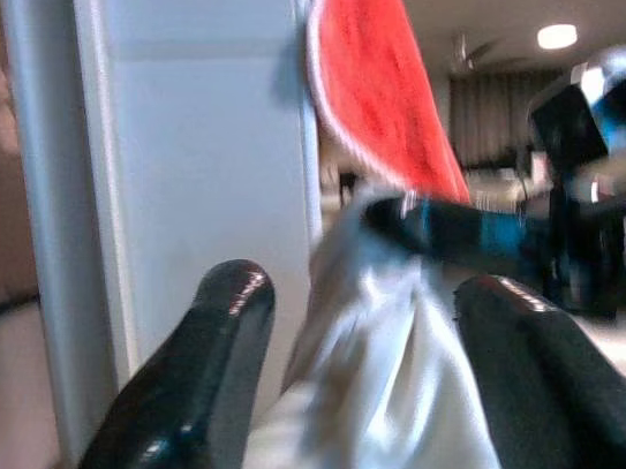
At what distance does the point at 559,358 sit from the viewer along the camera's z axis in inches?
2.55

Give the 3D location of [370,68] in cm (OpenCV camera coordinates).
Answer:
(4.8, -13.6, 38.6)

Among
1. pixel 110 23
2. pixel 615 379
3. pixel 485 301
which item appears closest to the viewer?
pixel 615 379

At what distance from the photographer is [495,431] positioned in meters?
0.08

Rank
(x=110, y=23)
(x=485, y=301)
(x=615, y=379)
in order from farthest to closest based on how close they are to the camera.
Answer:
(x=110, y=23), (x=485, y=301), (x=615, y=379)

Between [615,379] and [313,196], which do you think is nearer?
[615,379]

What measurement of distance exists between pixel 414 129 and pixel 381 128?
3.3 centimetres

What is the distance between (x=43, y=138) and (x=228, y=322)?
1.027 feet

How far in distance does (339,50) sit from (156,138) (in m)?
0.15

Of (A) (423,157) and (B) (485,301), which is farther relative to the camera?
(A) (423,157)

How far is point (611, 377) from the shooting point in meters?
0.06

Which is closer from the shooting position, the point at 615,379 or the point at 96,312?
the point at 615,379

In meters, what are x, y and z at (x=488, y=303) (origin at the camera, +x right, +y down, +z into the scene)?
(0.034, 0.013, 0.088)

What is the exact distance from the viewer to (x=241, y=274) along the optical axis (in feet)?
0.30

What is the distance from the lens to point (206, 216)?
13.53 inches

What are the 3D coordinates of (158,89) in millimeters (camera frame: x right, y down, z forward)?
(-108, -102, 333)

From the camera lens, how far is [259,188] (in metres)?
0.35

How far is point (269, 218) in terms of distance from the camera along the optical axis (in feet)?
1.15

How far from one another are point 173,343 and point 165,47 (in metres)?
0.31

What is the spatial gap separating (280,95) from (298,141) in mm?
35

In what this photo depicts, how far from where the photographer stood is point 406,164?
414 millimetres

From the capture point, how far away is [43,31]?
0.32 meters
